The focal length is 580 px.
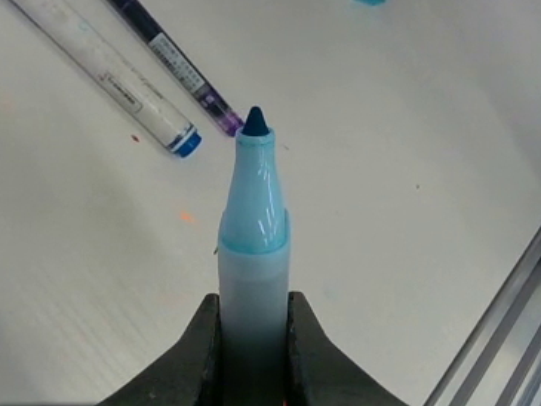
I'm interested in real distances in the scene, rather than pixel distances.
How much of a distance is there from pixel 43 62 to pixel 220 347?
17.5cm

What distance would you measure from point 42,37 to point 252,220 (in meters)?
0.180

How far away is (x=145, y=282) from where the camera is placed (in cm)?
24.6

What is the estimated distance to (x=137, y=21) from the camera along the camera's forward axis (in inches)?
10.45

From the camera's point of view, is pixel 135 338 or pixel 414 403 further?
pixel 414 403

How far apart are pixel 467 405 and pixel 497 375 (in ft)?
0.114

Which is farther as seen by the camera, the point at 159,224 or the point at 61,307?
the point at 159,224

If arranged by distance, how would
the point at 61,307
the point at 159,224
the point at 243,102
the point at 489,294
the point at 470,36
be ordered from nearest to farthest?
the point at 61,307, the point at 159,224, the point at 243,102, the point at 489,294, the point at 470,36

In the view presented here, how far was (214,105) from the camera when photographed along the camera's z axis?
0.912ft

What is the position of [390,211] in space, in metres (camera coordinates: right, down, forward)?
(0.069, 0.005, 0.339)

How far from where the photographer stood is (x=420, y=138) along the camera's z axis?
14.45 inches

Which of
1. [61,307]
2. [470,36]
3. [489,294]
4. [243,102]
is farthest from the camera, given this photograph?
[470,36]

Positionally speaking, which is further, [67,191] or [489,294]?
[489,294]

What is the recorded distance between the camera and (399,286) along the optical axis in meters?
0.329

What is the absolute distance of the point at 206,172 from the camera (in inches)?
10.82

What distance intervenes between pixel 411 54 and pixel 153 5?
0.582 ft

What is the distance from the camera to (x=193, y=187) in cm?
26.9

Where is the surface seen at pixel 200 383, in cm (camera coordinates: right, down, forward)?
(-1.1, 2.9, 9.2)

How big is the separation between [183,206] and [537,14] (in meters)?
0.375

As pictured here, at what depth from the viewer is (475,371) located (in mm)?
350

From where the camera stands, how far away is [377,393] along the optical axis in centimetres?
9.0

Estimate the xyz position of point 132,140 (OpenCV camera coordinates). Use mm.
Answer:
(-61, -28, 257)

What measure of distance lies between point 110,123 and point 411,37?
21.9 centimetres
